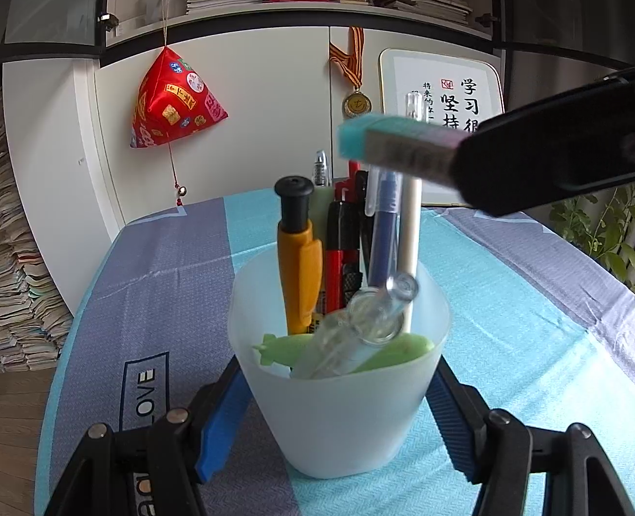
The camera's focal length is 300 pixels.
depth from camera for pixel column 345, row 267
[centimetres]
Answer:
Depth: 10.5 cm.
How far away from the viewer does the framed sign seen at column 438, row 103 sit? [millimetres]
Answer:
Estimated at 356 mm.
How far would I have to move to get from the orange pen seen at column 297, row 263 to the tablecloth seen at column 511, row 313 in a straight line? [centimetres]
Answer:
I get 20.8 cm.
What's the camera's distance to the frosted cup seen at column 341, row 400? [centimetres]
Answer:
Its depth is about 7.6 cm.
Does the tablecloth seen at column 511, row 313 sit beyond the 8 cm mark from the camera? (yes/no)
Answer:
yes
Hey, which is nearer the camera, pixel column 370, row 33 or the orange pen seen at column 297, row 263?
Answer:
The orange pen seen at column 297, row 263 is the nearer one.
